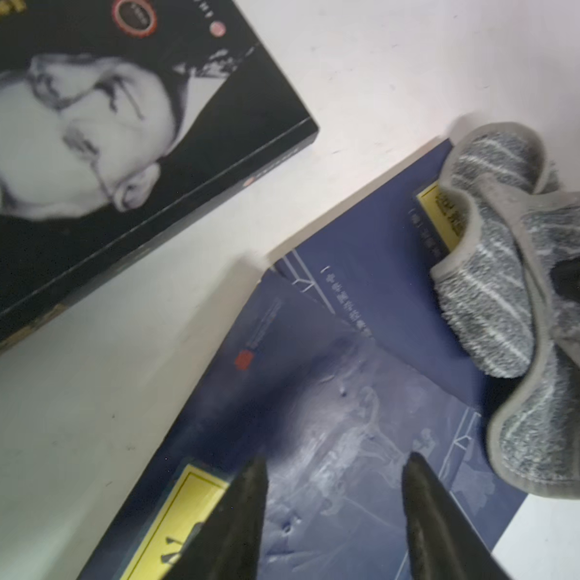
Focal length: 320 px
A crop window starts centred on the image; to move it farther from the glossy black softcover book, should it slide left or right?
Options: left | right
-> right
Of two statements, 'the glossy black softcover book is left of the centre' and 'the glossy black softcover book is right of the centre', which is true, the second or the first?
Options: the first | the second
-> the first
